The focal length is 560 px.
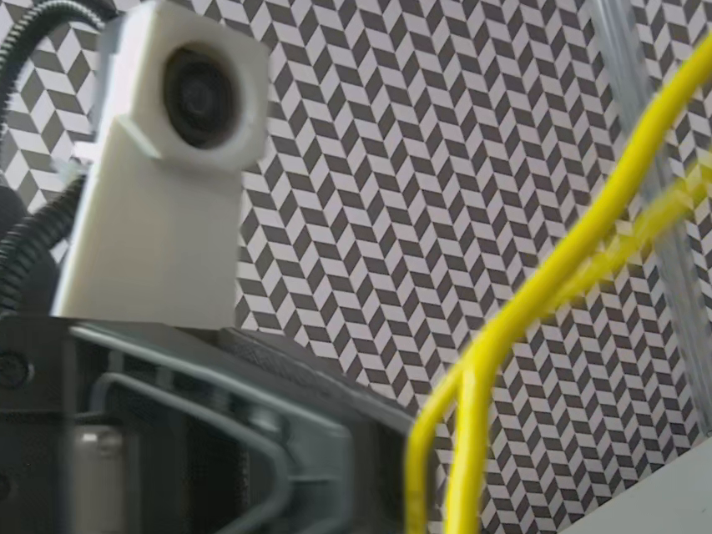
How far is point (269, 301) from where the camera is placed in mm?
688

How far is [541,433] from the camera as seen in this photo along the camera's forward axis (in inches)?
30.33

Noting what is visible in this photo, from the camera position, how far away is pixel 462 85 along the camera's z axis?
29.90 inches

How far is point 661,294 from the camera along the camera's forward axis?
82.5 cm

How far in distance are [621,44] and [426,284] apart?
1.243 feet

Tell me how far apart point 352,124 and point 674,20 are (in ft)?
1.274

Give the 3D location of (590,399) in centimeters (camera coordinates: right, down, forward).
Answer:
(33.3, 18.2, 79.1)

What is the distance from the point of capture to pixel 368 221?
72.3 centimetres

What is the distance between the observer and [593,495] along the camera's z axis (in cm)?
78.5

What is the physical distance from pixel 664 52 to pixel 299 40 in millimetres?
444

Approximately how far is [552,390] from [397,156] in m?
0.367

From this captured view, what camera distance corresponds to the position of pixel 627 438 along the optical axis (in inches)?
31.58

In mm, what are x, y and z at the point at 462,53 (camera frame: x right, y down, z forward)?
(133, -242, 760)

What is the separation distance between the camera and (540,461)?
2.518ft

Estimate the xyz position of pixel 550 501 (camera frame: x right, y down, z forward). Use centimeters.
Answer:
(27.8, 31.8, 76.8)

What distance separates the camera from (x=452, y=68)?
2.483 ft
